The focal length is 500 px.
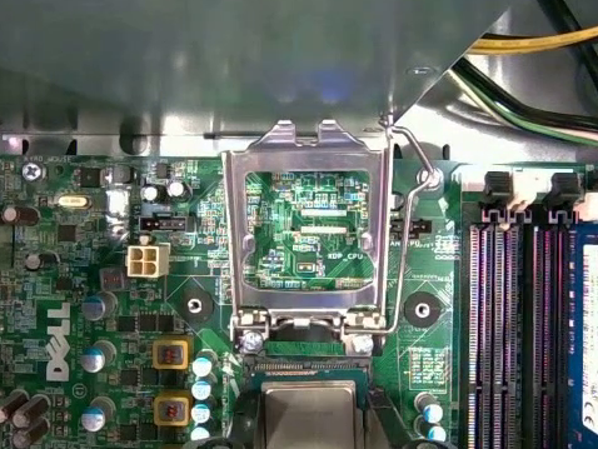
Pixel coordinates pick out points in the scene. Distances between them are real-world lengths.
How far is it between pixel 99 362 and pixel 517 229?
0.463 feet

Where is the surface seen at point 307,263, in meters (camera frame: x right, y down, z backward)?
(0.003, 0.013, -0.165)

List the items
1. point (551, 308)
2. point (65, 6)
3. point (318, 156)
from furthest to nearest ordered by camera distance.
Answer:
point (551, 308), point (318, 156), point (65, 6)

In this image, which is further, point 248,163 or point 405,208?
point 405,208

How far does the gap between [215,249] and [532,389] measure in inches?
4.38

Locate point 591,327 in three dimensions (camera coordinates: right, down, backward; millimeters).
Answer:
(85, 30, -146)

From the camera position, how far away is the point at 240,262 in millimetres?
152

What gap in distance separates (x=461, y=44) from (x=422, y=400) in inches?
4.74

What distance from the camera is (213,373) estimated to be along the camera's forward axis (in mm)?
163

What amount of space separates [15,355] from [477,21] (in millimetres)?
170

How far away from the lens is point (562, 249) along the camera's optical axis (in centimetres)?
15.7

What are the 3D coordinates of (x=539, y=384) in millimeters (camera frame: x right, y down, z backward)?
(76, 51, -159)

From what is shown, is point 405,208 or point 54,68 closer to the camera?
point 54,68

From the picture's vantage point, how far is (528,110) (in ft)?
0.518

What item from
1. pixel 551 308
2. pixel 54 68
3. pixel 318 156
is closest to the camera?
pixel 54 68

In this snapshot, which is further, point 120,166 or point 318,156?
point 120,166

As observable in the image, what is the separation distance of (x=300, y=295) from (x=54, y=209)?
0.289 feet

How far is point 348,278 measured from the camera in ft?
0.542

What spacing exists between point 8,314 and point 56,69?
0.104 metres

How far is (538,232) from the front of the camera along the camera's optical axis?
159 mm

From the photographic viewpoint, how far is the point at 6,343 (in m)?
0.164

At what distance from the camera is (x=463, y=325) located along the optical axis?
0.165 m

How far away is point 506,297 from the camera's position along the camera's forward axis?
0.533ft
